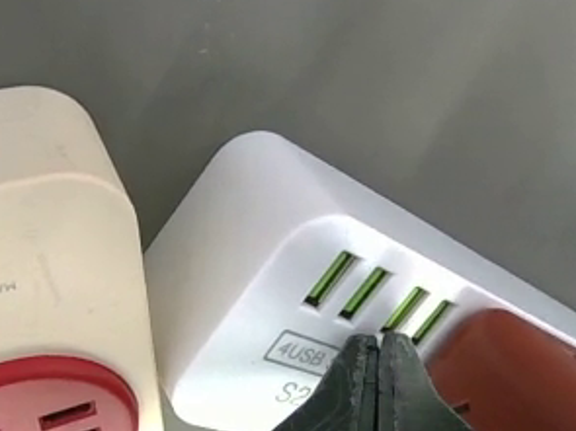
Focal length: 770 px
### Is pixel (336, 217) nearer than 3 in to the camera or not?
no

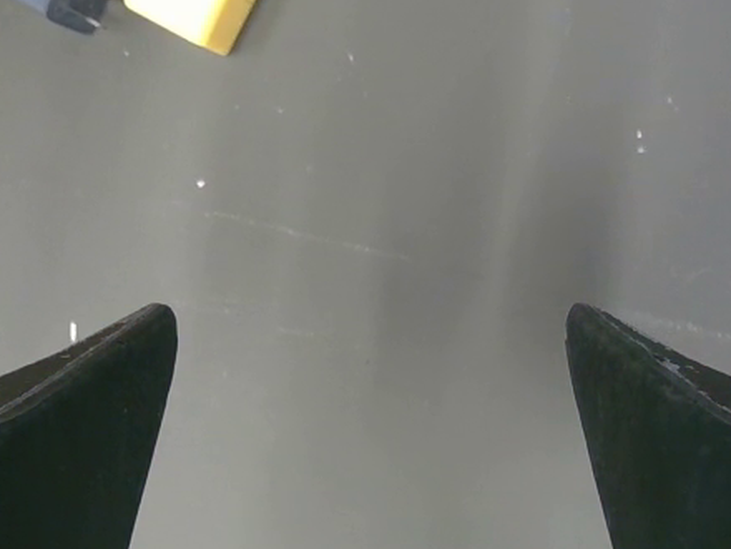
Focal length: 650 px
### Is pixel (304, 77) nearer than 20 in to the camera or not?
yes

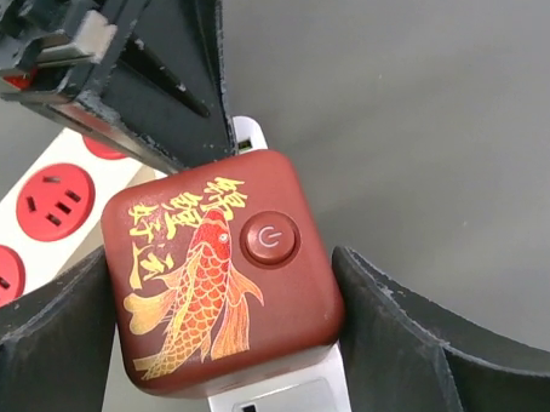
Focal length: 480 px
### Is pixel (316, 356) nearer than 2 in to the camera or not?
no

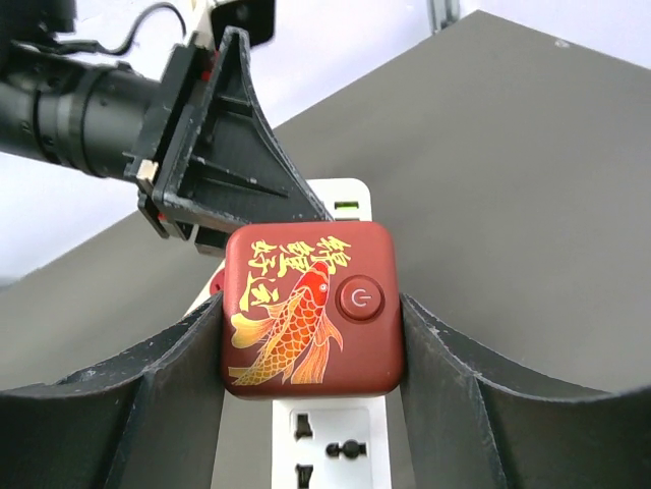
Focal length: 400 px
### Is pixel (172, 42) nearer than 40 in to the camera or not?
yes

